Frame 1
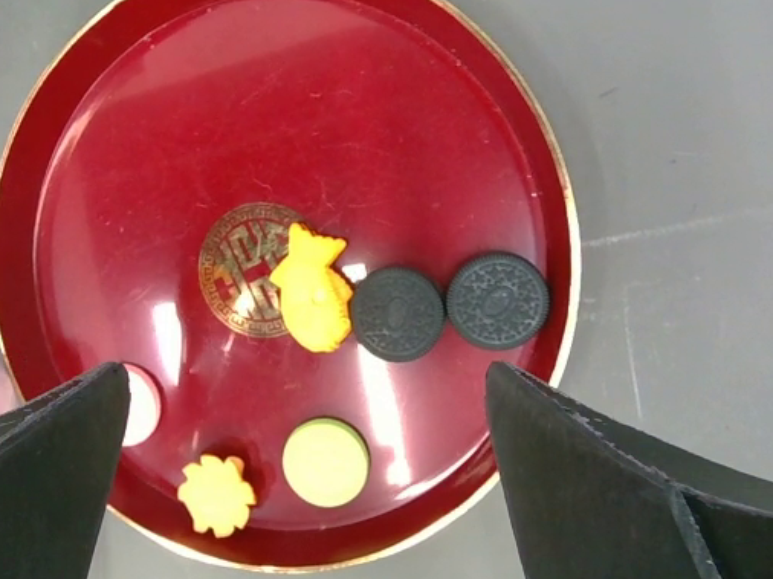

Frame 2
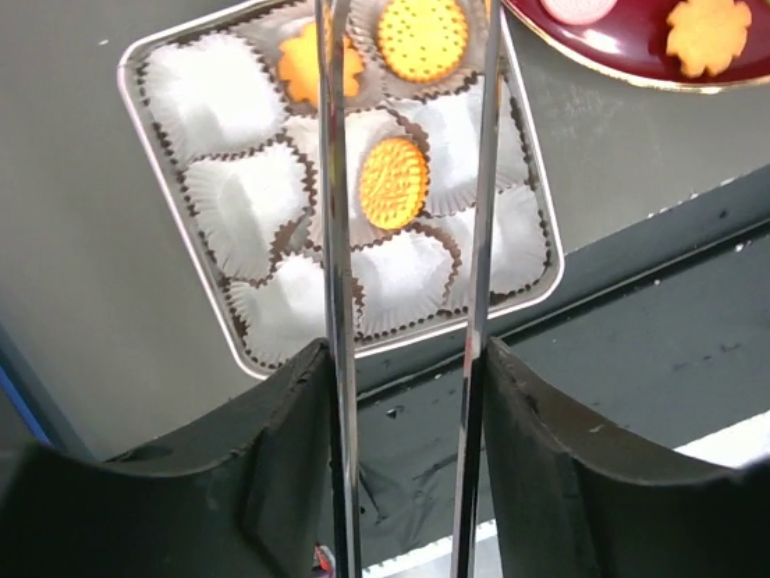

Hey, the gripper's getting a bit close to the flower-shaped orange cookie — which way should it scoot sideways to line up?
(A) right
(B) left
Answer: (A) right
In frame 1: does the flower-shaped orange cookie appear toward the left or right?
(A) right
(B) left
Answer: (B) left
